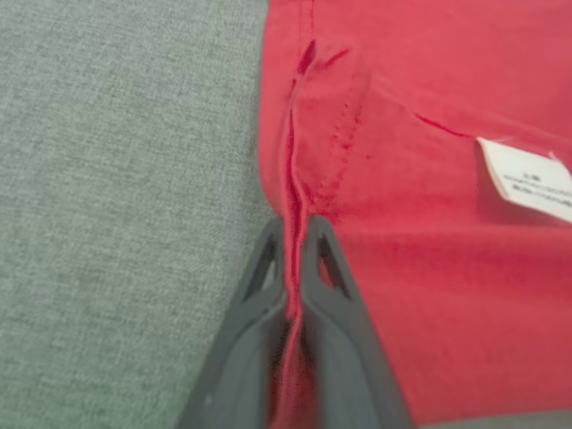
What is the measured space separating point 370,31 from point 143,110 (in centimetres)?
9.9

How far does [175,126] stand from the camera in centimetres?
13.8

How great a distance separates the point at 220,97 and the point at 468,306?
98 mm

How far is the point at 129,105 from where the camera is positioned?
0.139 m

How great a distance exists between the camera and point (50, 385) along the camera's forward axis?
99 millimetres

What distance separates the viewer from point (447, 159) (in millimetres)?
146

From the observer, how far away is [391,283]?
12.1 centimetres

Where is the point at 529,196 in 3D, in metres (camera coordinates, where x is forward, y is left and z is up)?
(0.137, -0.074, 0.005)

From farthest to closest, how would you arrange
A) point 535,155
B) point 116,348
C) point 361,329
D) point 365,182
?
1. point 535,155
2. point 365,182
3. point 116,348
4. point 361,329

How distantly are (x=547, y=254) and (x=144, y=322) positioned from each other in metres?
0.111

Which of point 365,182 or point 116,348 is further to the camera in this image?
point 365,182

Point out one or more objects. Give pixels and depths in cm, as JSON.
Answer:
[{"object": "white tag", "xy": [535, 183], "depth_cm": 14.3}]

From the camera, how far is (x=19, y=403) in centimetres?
9.7

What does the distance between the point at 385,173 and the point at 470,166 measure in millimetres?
31

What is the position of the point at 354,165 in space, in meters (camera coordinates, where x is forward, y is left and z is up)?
(0.136, -0.021, 0.015)

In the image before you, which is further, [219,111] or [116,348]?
[219,111]

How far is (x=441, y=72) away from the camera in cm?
17.8

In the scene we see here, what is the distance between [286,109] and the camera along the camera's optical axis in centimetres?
14.3
